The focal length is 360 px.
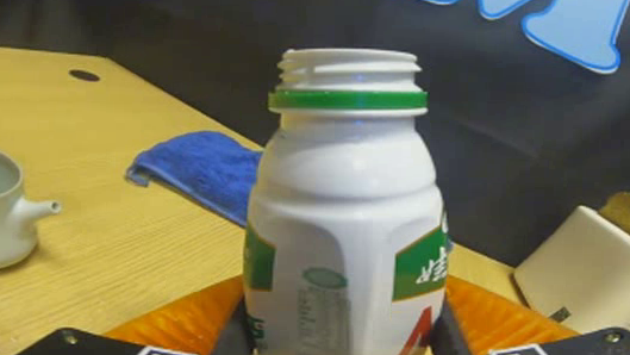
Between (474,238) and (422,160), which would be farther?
(474,238)

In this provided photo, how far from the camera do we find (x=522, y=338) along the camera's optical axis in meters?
0.081

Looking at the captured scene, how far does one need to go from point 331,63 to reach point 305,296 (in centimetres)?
6.7

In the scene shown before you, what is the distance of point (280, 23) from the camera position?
46.3 cm

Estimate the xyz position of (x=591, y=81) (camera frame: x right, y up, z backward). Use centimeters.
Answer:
(37.9, 14.1, -35.8)

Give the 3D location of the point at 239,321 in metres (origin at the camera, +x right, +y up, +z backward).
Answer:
(-0.025, -0.054, -0.108)

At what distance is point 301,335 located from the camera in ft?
0.313

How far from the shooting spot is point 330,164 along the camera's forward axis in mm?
85

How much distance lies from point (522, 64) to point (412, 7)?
0.549 ft

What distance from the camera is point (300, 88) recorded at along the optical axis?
0.087 meters

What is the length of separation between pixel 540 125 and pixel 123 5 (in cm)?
66.9

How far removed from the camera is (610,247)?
26.8 centimetres

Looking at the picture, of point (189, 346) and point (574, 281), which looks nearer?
point (189, 346)

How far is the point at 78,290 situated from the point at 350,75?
195mm

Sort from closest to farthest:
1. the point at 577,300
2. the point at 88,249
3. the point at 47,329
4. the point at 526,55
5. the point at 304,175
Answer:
the point at 304,175 → the point at 47,329 → the point at 88,249 → the point at 577,300 → the point at 526,55

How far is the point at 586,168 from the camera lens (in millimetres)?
392

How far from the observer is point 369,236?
83 mm
